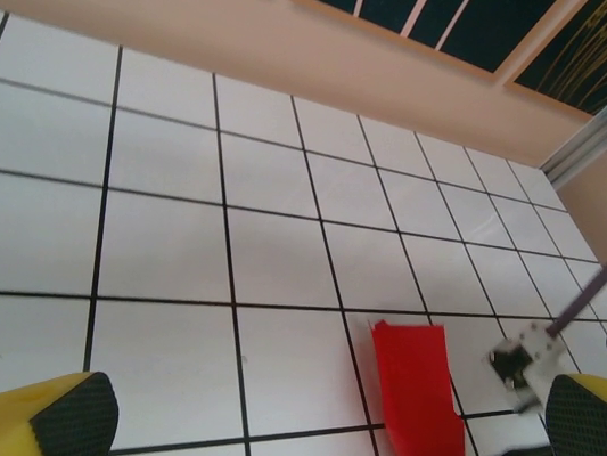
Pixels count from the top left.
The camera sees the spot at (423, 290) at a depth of 46.1cm.
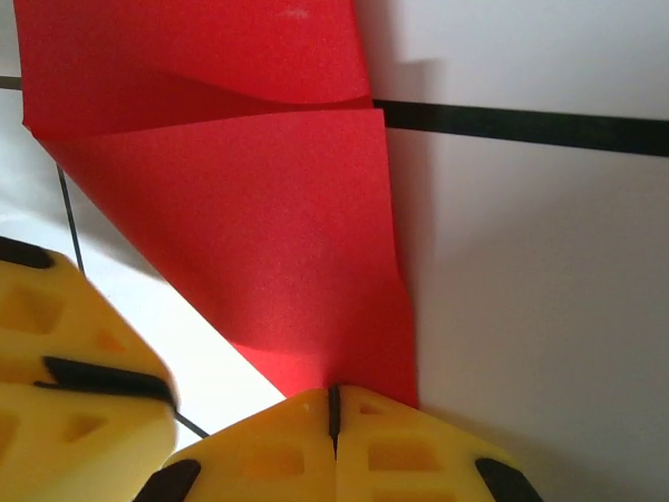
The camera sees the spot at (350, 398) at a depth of 8.3cm.
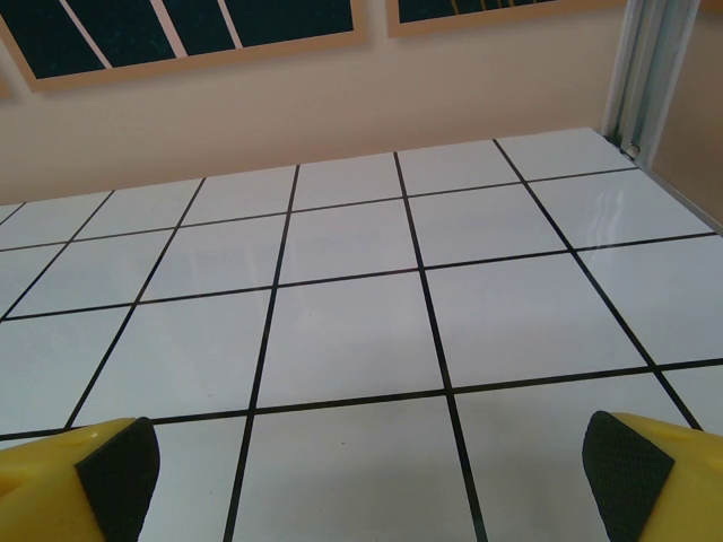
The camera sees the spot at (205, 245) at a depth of 35.8cm.
